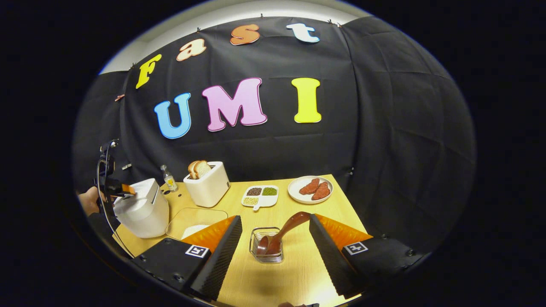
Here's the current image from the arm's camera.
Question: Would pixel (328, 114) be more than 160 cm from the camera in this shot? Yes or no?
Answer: No

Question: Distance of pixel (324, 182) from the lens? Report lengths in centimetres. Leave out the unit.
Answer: 59.1

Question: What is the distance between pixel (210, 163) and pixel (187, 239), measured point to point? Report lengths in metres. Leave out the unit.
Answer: 0.646

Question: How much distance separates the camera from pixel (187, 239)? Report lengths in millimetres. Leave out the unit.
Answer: 72

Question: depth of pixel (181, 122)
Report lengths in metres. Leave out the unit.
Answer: 0.692

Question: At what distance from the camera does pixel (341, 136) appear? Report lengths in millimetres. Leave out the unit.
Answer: 779

